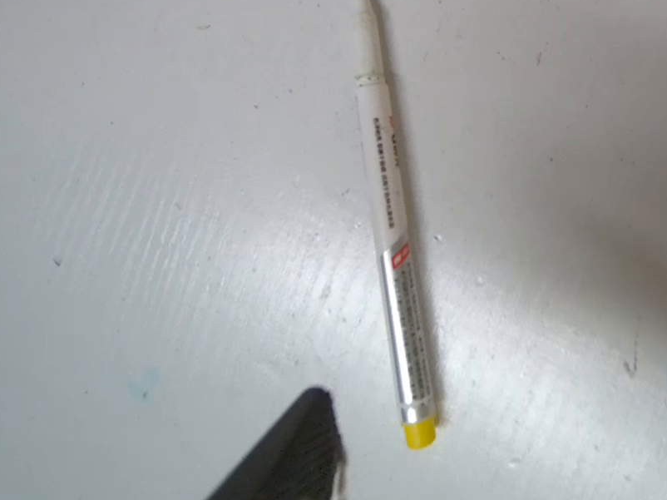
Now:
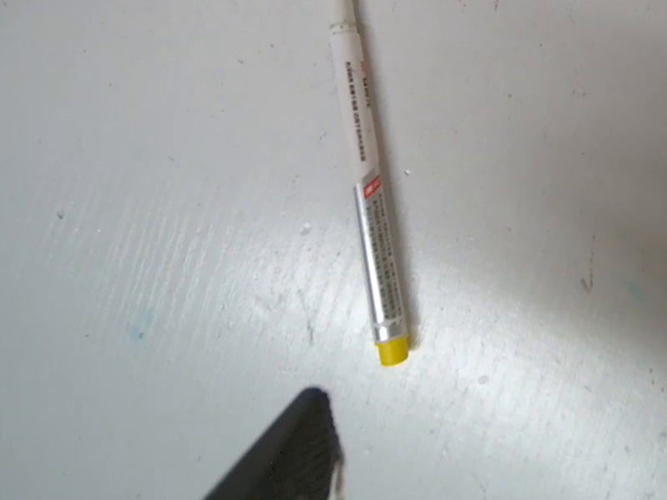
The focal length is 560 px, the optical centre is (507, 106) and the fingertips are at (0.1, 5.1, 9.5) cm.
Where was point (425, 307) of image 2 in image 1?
[454, 381]
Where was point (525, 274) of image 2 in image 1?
[562, 353]
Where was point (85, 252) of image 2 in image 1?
[84, 302]
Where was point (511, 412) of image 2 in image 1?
[543, 498]
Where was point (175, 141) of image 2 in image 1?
[183, 188]
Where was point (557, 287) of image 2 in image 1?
[598, 369]
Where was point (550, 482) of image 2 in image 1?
out of view
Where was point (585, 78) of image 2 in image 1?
[635, 146]
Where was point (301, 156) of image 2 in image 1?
[321, 212]
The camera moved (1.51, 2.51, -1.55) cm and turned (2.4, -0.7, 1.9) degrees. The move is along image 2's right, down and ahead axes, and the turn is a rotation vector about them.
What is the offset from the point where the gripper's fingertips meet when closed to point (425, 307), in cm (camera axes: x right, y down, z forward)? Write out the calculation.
Same point in image 1: (454, 381)
Lens distortion: small
Without the rotation = (454, 381) rotated by (-2.4, 0.7, -1.9) degrees = (470, 412)
Disparity in y = 412 − 307 = 105 px
Pixels from centre = 412 − 106 = 306 px
Depth = (focal length × move down − pixels from centre × move ahead) ÷ disparity = (560 × 2.51 − 306 × (-1.55)) ÷ 105 = (1405.6 − (-474.3)) ÷ 105 = 1879.9 ÷ 105 = 17.9 cm
Right of the camera ≈ -2.6 cm
Down from the camera ≈ 6.0 cm
From the fingertips = (right, down, depth) − fingertips = (-2.6, 6.0, 17.9) − (0.1, 5.1, 9.5) = (-2.7, 0.9, 8.4) cm
Between the fingers? no
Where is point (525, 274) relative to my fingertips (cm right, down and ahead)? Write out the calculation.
Same point in image 1: (562, 353)
Lens distortion: small
Without the rotation = (562, 353) rotated by (-2.4, 0.7, -1.9) degrees = (579, 380)
Disparity in y = 380 − 274 = 106 px
Pixels from centre = 380 − 106 = 274 px
Depth = (focal length × move down − pixels from centre × move ahead) ÷ disparity = (560 × 2.51 − 274 × (-1.55)) ÷ 106 = (1405.6 − (-424.7)) ÷ 106 = 1830.3 ÷ 106 = 17.3 cm
Right of the camera ≈ 0.5 cm
Down from the camera ≈ 4.9 cm
From the fingertips = (right, down, depth) − fingertips = (0.5, 4.9, 17.3) − (0.1, 5.1, 9.5) = (0.4, -0.2, 7.8) cm
Between the fingers? no
